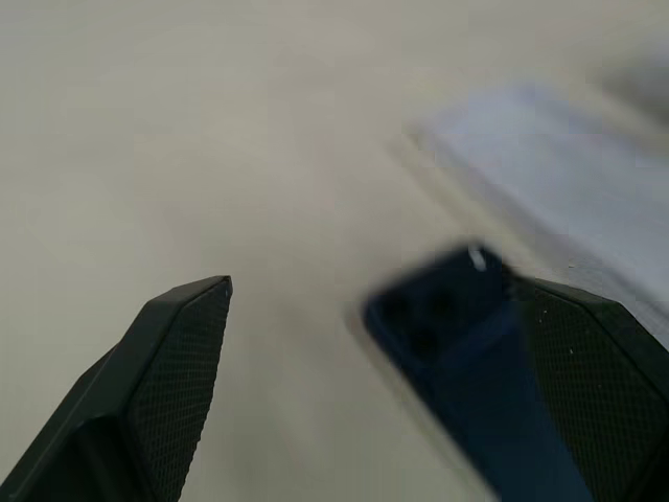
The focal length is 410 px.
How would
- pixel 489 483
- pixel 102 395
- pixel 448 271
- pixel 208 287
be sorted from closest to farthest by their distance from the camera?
pixel 102 395 → pixel 208 287 → pixel 489 483 → pixel 448 271

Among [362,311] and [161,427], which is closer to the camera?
[161,427]

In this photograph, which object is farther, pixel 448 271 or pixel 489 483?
pixel 448 271

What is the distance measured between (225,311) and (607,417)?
7.8 centimetres

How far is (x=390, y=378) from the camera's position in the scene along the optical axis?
165 mm

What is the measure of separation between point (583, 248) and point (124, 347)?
0.707ft

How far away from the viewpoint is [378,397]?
0.160 metres

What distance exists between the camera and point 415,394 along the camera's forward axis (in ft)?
0.529

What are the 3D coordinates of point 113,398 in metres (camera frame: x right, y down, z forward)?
(-0.031, 0.020, 0.057)

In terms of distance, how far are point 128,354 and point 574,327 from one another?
7.8 cm

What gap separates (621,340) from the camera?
0.067m

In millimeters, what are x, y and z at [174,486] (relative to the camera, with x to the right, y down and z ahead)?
(-27, 39, 68)

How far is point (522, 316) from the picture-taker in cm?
9.7

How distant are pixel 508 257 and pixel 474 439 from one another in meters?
0.092

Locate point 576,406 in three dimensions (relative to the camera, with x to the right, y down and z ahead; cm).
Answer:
(4.5, 2.8, 7.5)

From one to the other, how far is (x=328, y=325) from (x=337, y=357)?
0.014 metres

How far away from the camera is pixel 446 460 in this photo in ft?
0.483

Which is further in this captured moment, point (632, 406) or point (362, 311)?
point (362, 311)

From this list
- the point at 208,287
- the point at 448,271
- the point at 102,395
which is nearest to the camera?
the point at 102,395

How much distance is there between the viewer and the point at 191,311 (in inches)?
3.01

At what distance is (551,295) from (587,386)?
1.9 centimetres

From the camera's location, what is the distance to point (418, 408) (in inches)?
6.24

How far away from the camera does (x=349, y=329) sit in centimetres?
17.5
